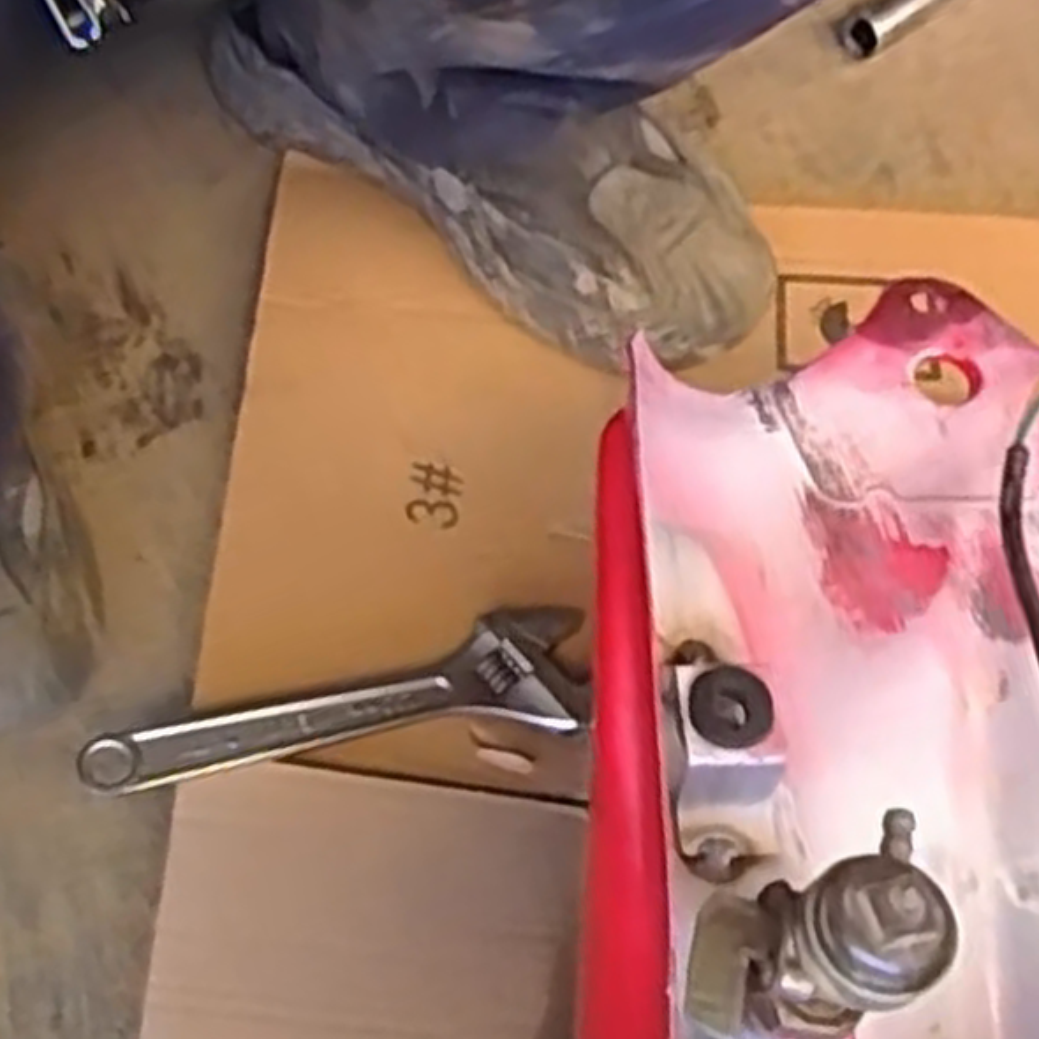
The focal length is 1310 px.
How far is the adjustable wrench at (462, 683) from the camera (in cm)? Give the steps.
Edges: (79, 751), (589, 686)
True span across the line of sight ≈ 18.6 cm
Span in the image = √((589 - 79)² + (751 - 686)²) = 514 px
Depth = focal length · true span / span in the image = 1310 · 18.6 / 514 = 47.4 cm
